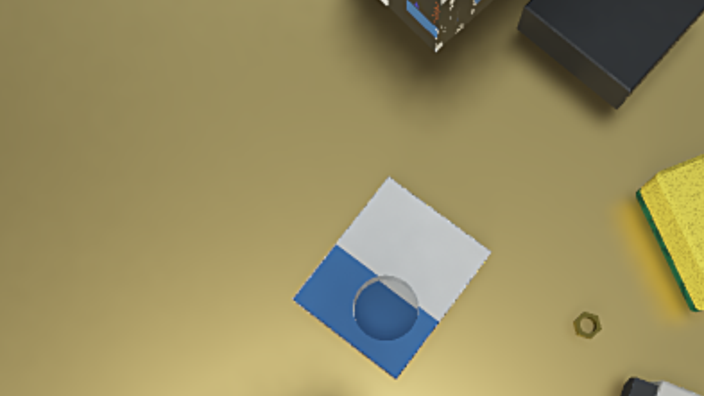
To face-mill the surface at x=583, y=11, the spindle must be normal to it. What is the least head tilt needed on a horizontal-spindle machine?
90 degrees.
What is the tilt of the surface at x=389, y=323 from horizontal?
0 degrees.
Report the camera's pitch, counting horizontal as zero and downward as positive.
75 degrees.
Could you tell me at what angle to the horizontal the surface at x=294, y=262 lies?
0 degrees.
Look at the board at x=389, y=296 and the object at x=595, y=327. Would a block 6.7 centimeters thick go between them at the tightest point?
No.
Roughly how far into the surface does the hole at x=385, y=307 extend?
1.2 centimeters.
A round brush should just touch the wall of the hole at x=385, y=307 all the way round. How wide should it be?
2.6 centimeters.
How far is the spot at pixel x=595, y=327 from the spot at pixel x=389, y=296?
8.5 centimeters.
